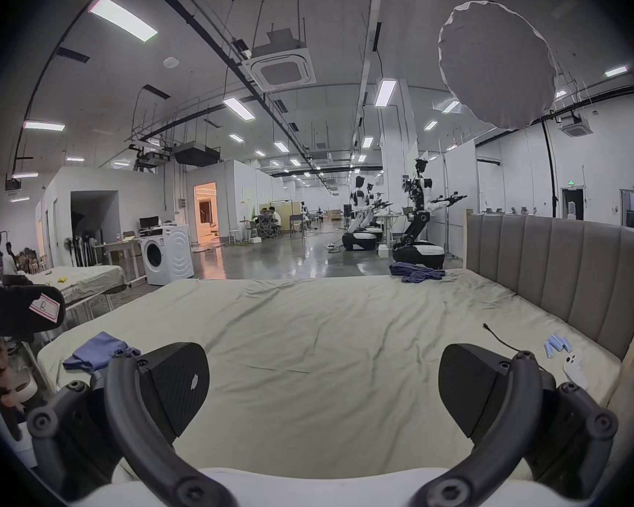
Which one is deeper in the image, the point at <224, 172> or the point at <245, 106>? point at <224, 172>
So how far away from us is the point at <378, 90> in this picture? (in metres) Number only. 3.4
Tell me the distance between the point at <436, 213> and the point at <215, 416>. (in metres) Number only. 4.2
Relative to the camera, is the point at <148, 301> farther off than the point at <327, 123>? Reply YES or NO. NO.
